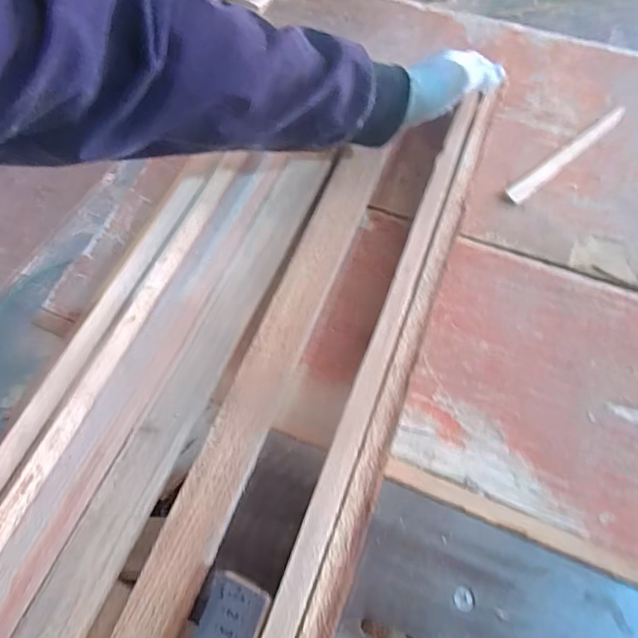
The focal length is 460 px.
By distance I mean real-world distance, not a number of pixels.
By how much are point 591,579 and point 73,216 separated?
157.0 cm

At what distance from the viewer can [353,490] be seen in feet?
1.105

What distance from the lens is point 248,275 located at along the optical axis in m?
0.438

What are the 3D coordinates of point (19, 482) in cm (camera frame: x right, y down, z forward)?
(-22.5, 12.2, 33.9)

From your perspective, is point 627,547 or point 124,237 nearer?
point 627,547

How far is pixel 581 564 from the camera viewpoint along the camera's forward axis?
1.185 feet

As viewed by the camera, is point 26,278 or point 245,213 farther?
point 26,278

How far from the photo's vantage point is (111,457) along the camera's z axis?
36.5cm

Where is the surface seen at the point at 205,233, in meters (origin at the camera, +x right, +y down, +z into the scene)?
(-0.115, -0.087, 0.454)

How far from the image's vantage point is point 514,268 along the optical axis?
0.470m

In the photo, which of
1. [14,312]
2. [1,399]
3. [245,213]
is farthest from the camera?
[14,312]

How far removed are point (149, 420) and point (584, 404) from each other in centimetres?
37.5

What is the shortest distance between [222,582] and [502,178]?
0.471m

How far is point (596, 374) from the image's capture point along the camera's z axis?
1.398ft

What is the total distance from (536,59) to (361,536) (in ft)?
2.008

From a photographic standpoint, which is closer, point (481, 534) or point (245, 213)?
point (481, 534)

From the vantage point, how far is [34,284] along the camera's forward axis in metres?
1.314

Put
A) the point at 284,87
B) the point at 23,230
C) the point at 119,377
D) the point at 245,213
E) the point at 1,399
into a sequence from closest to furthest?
the point at 284,87 → the point at 119,377 → the point at 245,213 → the point at 1,399 → the point at 23,230

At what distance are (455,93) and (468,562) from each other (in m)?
0.407

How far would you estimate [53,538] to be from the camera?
0.344 m

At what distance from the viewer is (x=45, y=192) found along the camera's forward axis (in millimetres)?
1436

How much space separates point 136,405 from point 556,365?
374 mm

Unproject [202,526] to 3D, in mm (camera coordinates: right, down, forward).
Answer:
(-88, 157, 348)
